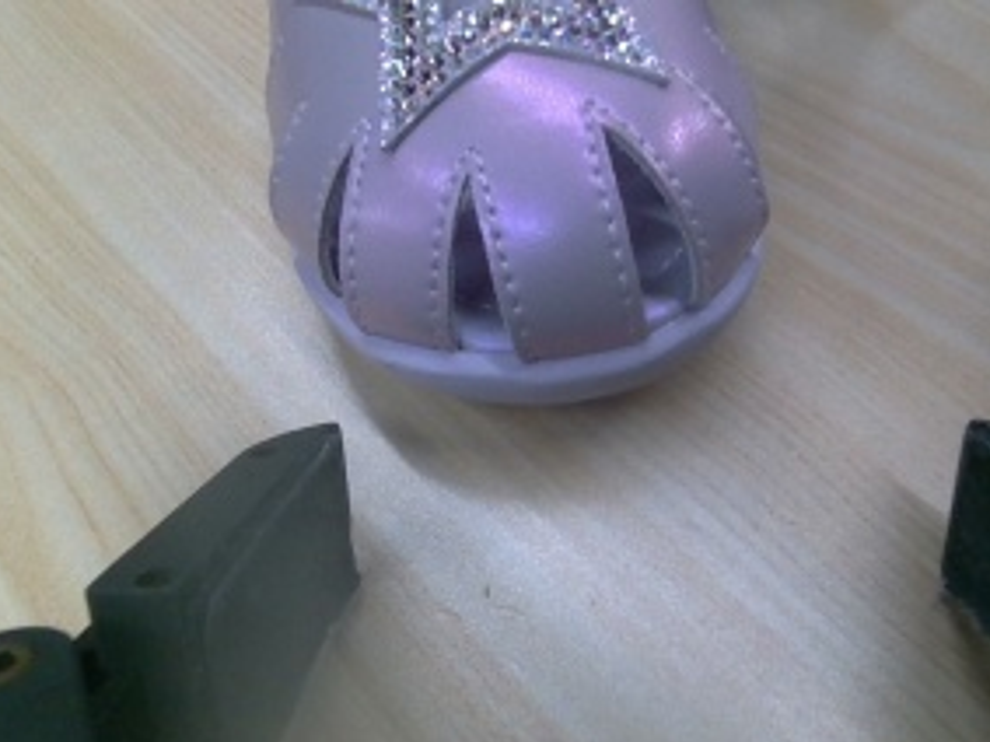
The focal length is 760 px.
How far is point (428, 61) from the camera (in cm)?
8.7
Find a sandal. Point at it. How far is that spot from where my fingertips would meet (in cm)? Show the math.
Where the fingertips would meet: at (643, 463), depth ~ 11.2 cm
Sandal: at (519, 201), depth ~ 8.6 cm
Ahead = object depth - fingertip depth = 8.6 - 11.2 = -2.6 cm
Right of the fingertips ~ -1.6 cm
Down from the fingertips ~ -3.1 cm
Total distance = sqrt(ahead**2 + right**2 + down**2) = sqrt((-2.6)**2 + (-1.6)**2 + (-3.1)**2) = 4.4 cm
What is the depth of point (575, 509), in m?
0.108
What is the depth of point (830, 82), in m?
0.150
